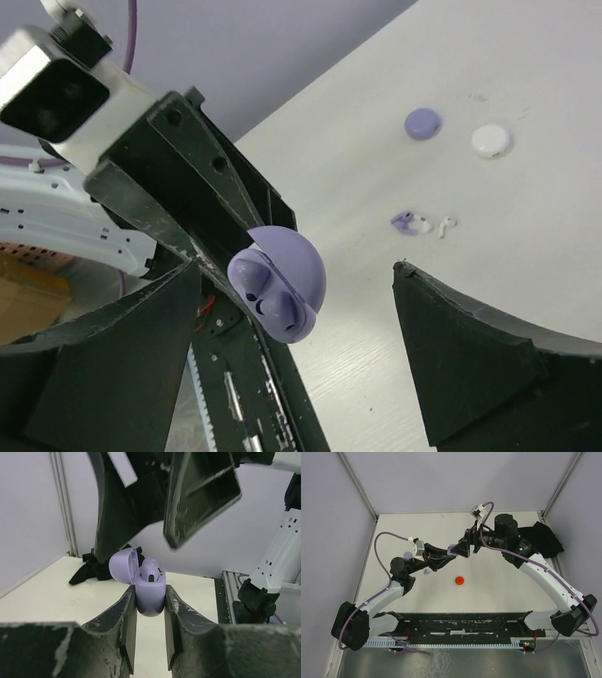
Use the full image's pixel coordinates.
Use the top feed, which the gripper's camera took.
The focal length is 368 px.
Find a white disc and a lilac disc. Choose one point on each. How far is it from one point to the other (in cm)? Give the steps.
White disc: pixel (491, 141), depth ≈ 49.2 cm
Lilac disc: pixel (422, 121), depth ≈ 54.8 cm
Gap across the image ≈ 8.5 cm
Depth gap = 54.8 - 49.2 = 5.6 cm
Distance = √(gap across the image² + depth gap²) = √(8.5² + 5.6²) = 10.2 cm
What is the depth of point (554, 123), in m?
0.477
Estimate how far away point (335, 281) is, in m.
0.531
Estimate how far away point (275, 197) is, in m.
0.228
